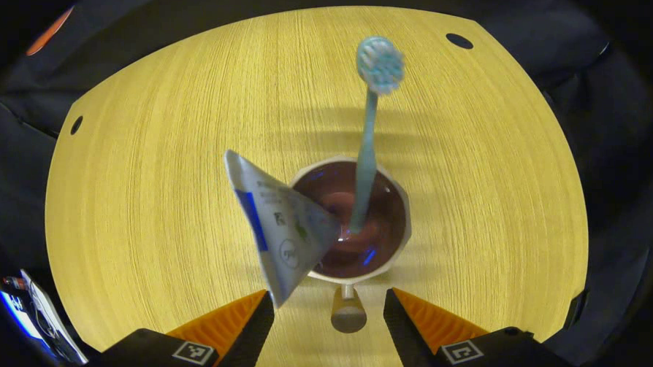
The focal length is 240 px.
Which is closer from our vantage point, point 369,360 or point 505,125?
point 369,360

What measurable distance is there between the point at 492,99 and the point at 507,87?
2.64 inches

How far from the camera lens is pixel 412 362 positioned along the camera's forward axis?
69 millimetres

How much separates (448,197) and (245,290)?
29.9cm

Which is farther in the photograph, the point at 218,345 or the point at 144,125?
the point at 144,125

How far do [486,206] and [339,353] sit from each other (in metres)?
0.304

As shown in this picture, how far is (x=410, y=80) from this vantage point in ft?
1.008

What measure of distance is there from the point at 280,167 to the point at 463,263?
28.3cm

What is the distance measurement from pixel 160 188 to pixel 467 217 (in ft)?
1.454

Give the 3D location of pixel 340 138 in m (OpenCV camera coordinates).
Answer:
(0.017, -0.066, 0.300)

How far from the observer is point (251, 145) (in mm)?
299

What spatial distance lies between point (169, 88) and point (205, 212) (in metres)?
0.265

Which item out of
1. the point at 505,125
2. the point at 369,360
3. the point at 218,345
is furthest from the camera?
the point at 505,125

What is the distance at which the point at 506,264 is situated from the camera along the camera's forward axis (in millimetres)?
250

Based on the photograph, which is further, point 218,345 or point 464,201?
point 464,201

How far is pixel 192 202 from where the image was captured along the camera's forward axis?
0.279 m

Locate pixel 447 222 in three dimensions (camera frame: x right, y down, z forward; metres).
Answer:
(0.157, 0.056, 0.271)

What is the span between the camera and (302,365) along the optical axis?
0.708ft

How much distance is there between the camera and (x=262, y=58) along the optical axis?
310 mm

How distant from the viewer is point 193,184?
28.5 centimetres

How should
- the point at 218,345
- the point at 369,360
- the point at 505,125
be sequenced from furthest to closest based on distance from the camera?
the point at 505,125, the point at 369,360, the point at 218,345

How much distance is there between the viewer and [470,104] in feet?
0.991

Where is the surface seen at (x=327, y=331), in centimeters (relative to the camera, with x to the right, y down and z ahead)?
(0.0, 19.6, 22.2)
